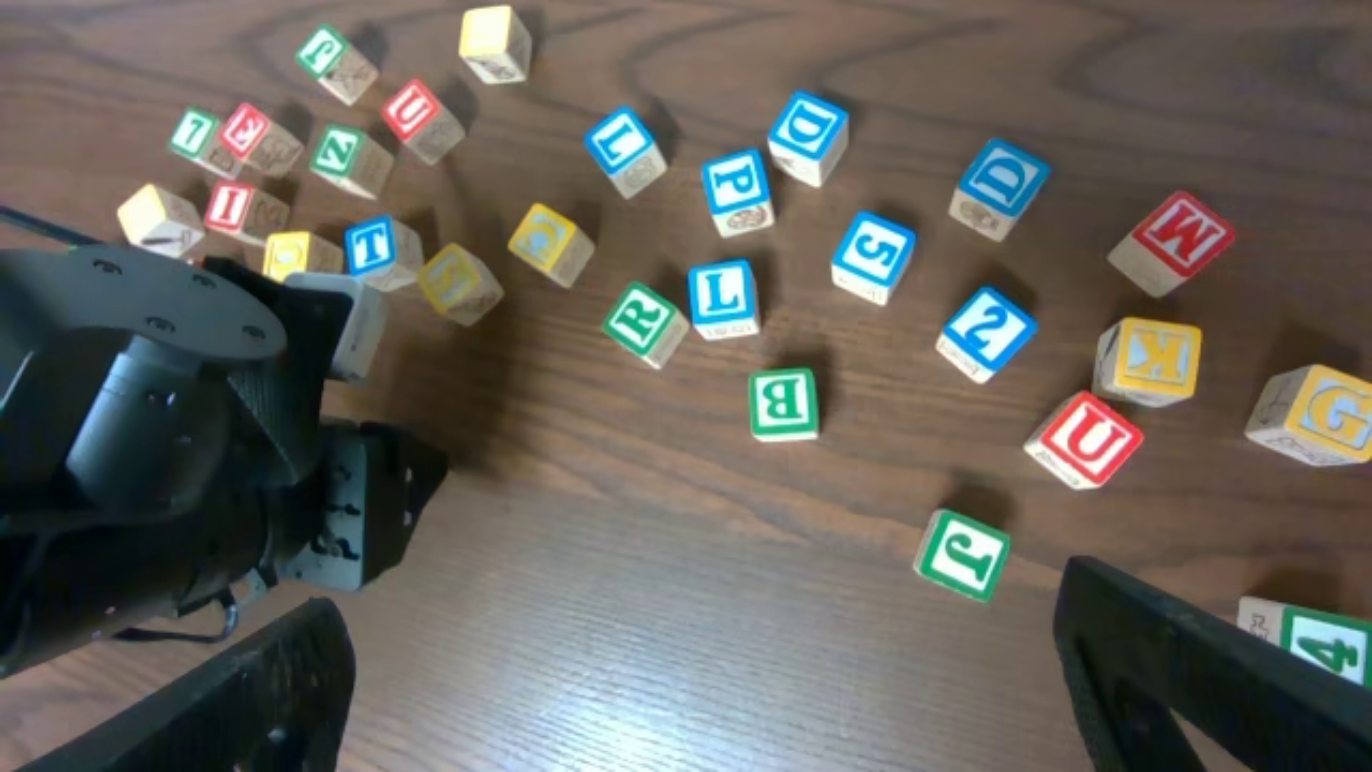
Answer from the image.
Question: How much is the distance from the cube near (989, 331) to the block near (1002, 181), in cm? Round it.
Answer: 7

Question: Quick check: width of the cube near (989, 331), in cm? Round it.
Answer: 4

Question: Give your best guess for how wide the block near (1002, 181) is. (in cm) Round it.
Answer: 3

